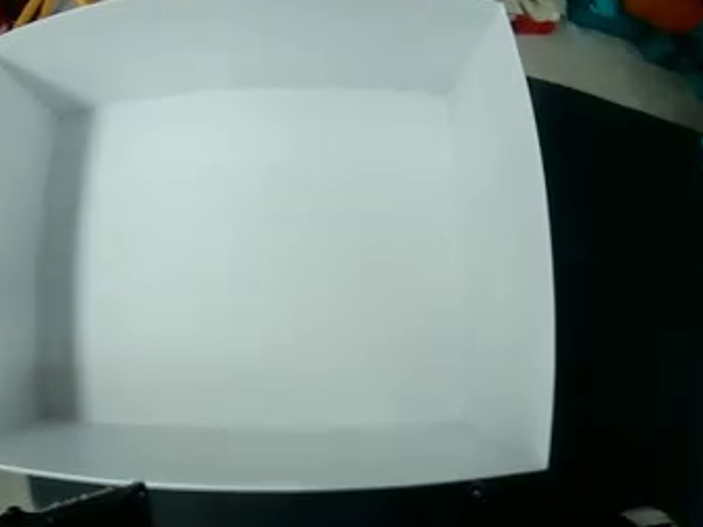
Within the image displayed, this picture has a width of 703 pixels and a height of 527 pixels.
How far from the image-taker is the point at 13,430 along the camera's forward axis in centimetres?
24.8

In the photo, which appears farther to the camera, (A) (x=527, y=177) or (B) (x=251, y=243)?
(B) (x=251, y=243)

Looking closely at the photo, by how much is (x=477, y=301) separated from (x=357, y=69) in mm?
209

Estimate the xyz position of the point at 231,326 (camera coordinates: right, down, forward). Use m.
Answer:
(-0.093, 0.048, 0.330)

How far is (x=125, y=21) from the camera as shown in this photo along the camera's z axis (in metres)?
0.243

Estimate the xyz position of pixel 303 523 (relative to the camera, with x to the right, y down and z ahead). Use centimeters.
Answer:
(-3.6, 21.1, 31.2)

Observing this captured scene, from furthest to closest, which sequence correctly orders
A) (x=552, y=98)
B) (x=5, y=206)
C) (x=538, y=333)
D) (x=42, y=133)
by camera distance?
(x=552, y=98) → (x=42, y=133) → (x=5, y=206) → (x=538, y=333)

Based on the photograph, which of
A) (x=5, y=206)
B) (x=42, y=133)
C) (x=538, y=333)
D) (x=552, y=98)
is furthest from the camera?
(x=552, y=98)

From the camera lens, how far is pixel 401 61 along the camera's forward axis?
328 millimetres

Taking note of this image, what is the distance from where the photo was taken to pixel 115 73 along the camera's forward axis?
0.993 ft

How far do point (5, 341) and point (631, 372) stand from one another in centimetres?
56.7

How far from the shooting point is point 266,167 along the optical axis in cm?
35.3

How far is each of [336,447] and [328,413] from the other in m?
0.064

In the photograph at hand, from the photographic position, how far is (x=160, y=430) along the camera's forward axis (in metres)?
0.294

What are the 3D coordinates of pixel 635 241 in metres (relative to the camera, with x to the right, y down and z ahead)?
(0.297, -0.036, 0.391)

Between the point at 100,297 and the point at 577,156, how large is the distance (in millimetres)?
464

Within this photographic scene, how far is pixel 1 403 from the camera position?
0.799ft

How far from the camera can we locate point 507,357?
263mm

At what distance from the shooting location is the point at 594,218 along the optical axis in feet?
1.271

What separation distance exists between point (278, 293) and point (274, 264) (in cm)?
2.3

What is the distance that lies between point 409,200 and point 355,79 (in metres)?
0.115

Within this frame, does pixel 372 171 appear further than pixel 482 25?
Yes
